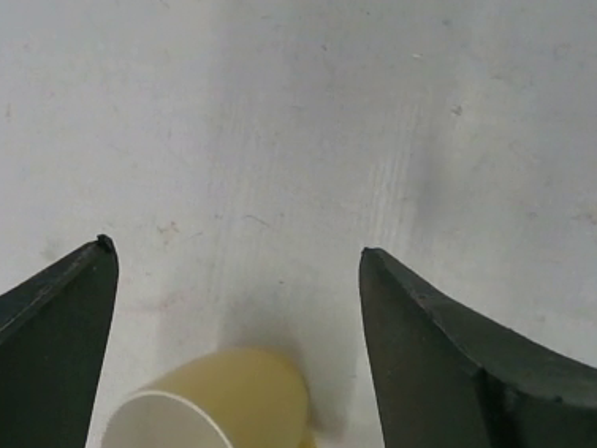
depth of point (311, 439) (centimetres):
34.1
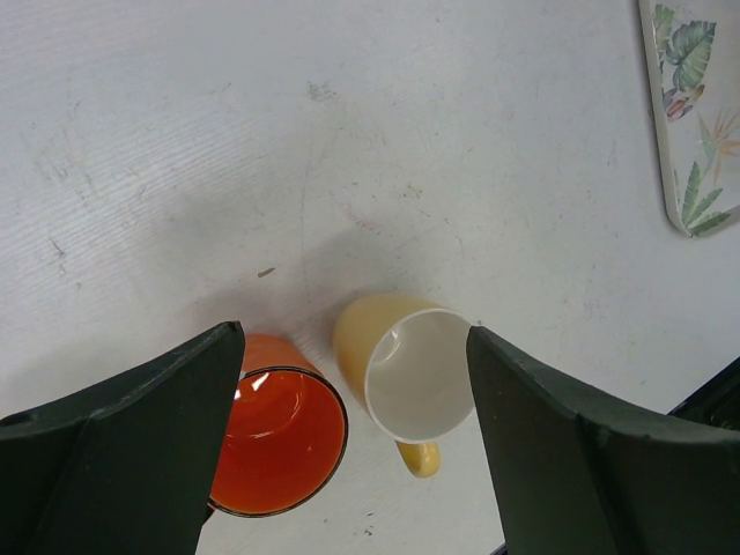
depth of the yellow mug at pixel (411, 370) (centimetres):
34.4
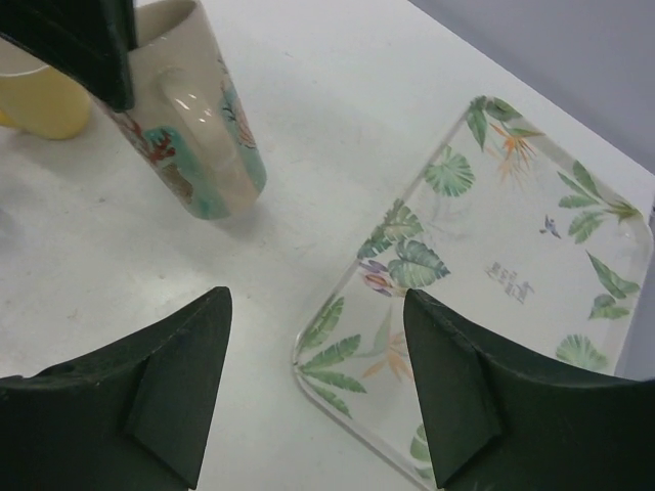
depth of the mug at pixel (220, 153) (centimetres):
24.4
